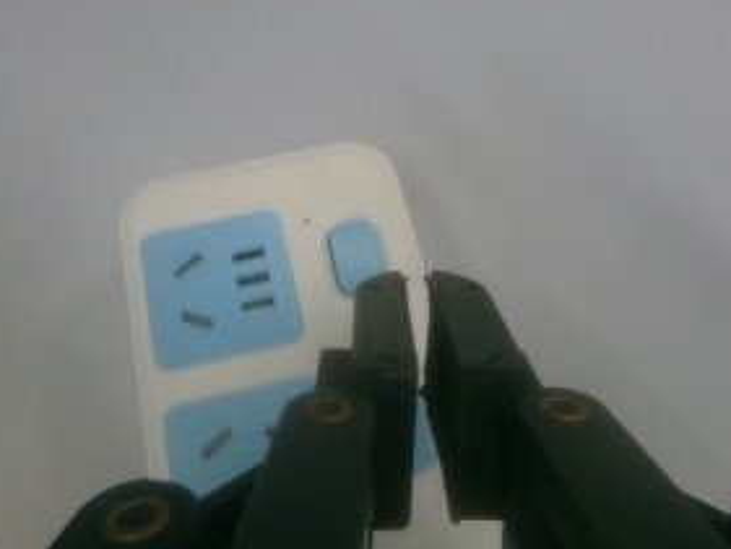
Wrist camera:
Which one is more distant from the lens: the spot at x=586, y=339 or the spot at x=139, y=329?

the spot at x=586, y=339

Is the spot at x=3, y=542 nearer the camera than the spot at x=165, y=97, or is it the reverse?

the spot at x=3, y=542

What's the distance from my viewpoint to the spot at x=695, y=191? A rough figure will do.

18 centimeters

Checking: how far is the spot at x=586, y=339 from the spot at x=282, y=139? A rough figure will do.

11 centimeters

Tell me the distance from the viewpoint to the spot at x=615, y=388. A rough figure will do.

16 centimeters

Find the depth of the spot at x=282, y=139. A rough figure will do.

18 centimeters

